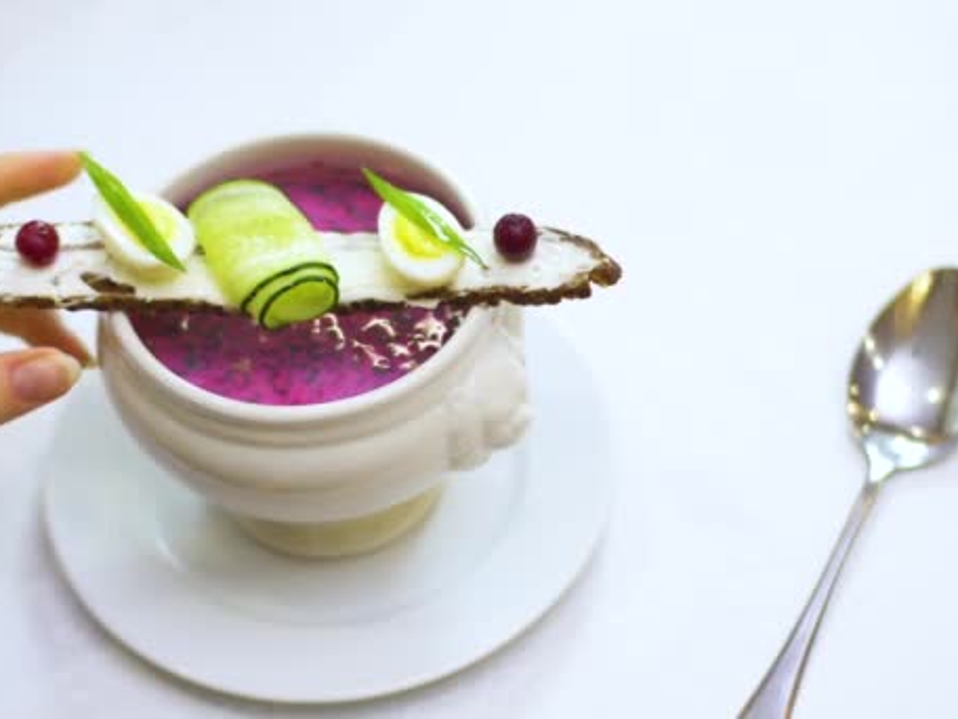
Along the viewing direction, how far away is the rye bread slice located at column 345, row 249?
20.9 inches

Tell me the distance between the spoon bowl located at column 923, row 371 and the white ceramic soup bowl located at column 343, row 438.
8.0 inches

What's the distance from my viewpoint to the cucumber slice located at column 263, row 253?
20.0 inches

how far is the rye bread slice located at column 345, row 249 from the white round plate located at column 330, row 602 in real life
4.0 inches

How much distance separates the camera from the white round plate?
21.6 inches

